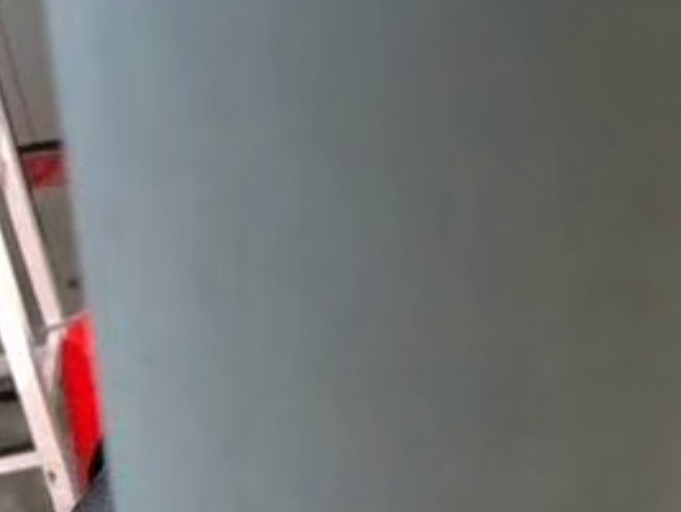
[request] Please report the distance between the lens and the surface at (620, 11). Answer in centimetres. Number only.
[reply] 4.4
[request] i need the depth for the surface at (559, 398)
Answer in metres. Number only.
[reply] 0.050
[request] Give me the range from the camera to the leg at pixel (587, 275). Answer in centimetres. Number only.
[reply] 4.8
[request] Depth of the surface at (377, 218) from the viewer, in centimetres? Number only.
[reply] 4.9
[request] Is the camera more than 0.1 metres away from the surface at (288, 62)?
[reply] Nope
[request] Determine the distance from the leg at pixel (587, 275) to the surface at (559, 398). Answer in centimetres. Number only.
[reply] 0.6
